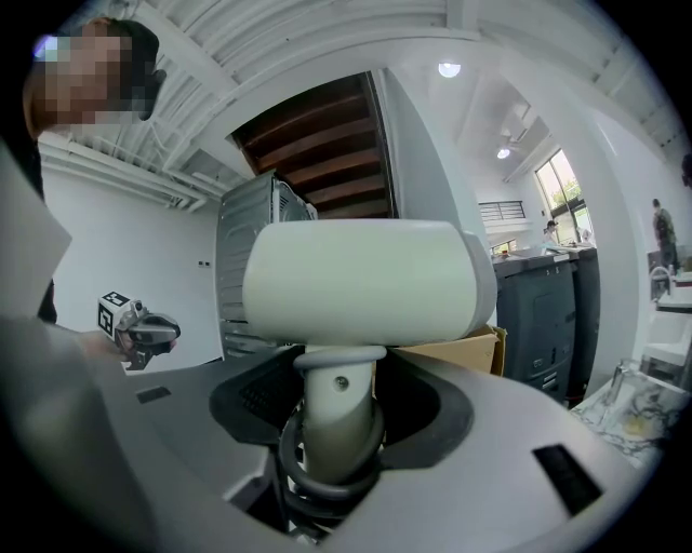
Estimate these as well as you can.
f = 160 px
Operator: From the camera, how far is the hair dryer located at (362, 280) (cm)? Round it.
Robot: 6 cm
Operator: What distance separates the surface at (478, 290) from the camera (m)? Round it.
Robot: 0.06 m
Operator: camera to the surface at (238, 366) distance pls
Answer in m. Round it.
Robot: 0.05 m
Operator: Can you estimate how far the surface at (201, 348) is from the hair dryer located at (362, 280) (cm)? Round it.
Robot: 271 cm
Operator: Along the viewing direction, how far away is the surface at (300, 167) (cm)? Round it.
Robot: 148 cm
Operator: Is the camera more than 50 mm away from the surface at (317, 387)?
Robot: yes
